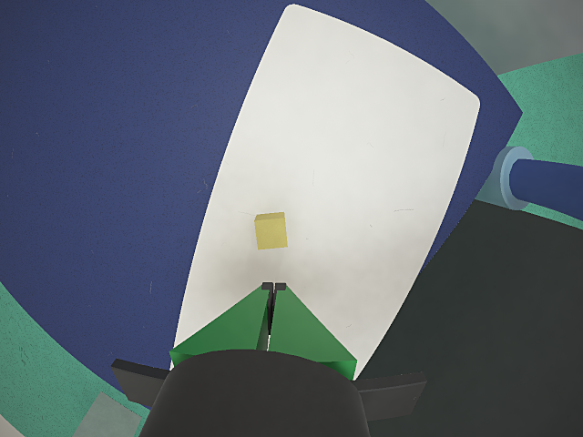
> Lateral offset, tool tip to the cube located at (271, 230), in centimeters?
Left: 1.1 centimeters.
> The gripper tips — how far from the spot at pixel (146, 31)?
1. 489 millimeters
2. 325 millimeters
2
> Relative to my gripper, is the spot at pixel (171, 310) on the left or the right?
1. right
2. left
2
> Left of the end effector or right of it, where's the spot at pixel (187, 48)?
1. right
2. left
2
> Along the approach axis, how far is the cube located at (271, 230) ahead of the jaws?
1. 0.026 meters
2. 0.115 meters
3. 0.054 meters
2
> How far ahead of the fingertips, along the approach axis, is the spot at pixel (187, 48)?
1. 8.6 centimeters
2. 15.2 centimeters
2
